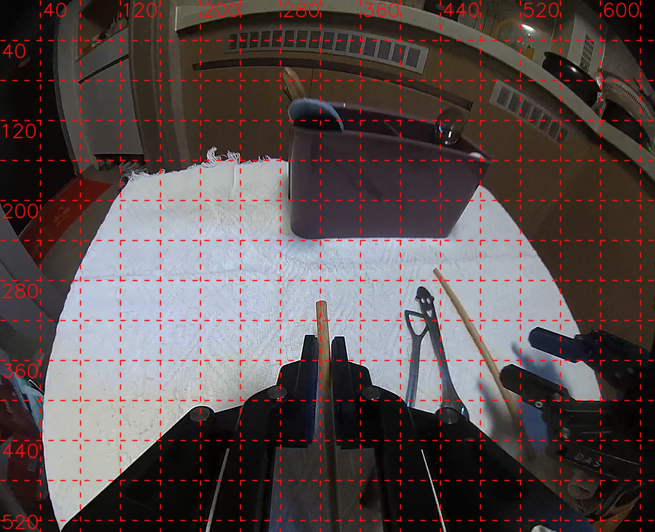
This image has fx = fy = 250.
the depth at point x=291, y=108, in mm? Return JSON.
{"value_mm": 129}
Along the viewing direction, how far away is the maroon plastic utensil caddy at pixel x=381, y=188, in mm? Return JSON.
{"value_mm": 194}
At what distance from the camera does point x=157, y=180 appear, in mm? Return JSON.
{"value_mm": 265}
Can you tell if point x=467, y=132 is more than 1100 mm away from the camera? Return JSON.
{"value": false}
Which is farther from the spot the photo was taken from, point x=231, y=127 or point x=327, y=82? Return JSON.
{"value": "point x=231, y=127"}
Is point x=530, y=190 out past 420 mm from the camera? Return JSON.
{"value": true}
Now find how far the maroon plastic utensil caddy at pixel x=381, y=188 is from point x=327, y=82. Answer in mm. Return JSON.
{"value_mm": 595}
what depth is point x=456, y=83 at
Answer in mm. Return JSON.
{"value_mm": 444}
